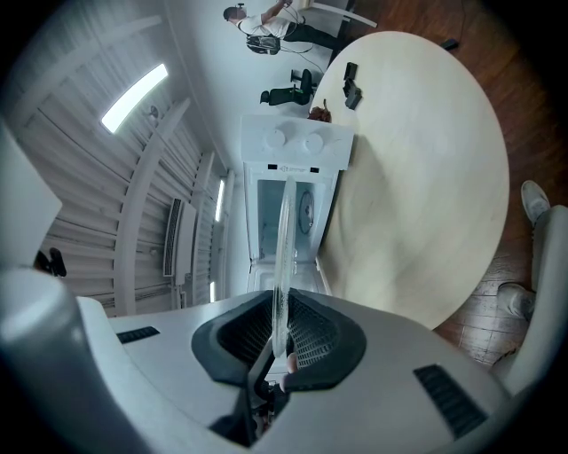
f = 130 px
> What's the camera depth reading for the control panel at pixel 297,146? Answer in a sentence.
The image puts the control panel at pixel 297,146 at a depth of 252mm.
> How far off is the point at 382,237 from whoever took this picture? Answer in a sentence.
Along the camera's viewing axis, the point at 382,237 is 202mm out.
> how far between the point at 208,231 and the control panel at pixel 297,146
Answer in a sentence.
The 3D distance between the point at 208,231 and the control panel at pixel 297,146 comes to 4306mm.
